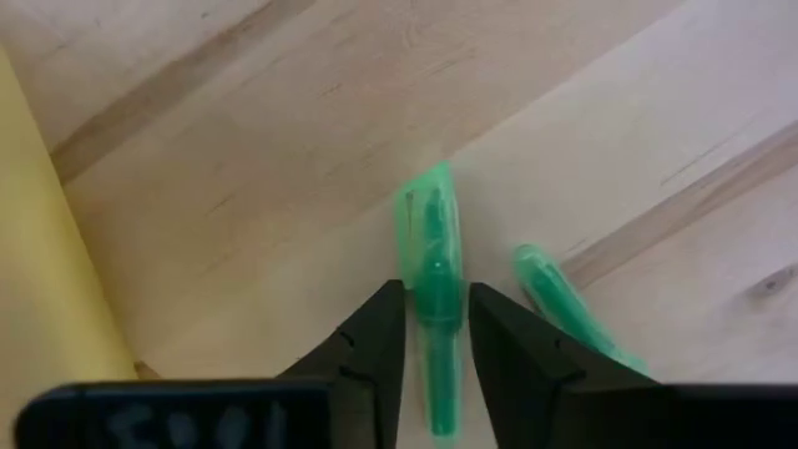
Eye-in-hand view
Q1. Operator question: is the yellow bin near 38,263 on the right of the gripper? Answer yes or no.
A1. No

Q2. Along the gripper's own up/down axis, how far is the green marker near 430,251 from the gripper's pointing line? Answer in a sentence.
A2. Go 1.6 centimetres up.

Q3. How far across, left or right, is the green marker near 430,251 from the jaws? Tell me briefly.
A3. Best guess: 0.3 centimetres to the left.

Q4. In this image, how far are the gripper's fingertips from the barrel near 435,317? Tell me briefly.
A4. Roughly 0.7 centimetres.

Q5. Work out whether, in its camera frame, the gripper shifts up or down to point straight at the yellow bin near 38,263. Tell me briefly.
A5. Up, in the camera frame.

